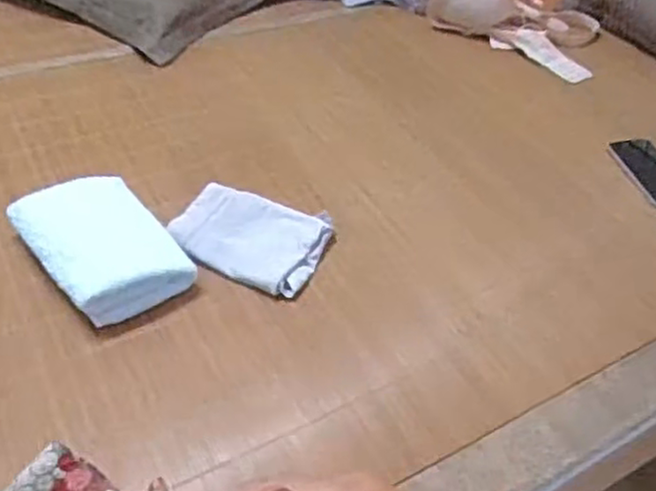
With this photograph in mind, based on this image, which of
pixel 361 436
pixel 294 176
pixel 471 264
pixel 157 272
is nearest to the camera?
pixel 361 436

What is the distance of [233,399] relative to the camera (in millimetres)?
651

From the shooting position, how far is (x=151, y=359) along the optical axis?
2.234 ft

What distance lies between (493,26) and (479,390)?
0.82 m

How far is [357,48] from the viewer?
125.1cm

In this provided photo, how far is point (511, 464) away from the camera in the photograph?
0.59 meters

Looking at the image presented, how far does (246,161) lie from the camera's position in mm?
987

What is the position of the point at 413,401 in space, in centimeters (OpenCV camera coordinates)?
(8.5, 15.3, 65.1)

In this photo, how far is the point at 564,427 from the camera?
618mm

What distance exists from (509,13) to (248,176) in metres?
0.67

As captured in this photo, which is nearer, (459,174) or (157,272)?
(157,272)

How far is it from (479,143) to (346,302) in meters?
0.44

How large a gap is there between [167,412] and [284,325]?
0.484 ft

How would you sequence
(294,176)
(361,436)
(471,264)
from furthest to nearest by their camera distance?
(294,176) → (471,264) → (361,436)

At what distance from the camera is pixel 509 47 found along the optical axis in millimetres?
1211

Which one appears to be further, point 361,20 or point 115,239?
point 361,20

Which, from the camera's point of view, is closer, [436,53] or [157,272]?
[157,272]

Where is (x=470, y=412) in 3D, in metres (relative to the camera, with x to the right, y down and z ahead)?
(0.139, 0.162, 0.641)

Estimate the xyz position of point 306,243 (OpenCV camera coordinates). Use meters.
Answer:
(-0.023, -0.001, 0.778)

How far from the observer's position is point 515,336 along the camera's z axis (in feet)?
2.42

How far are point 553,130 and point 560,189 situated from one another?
0.14m

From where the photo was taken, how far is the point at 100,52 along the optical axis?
116.8cm

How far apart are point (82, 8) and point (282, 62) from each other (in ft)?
1.19
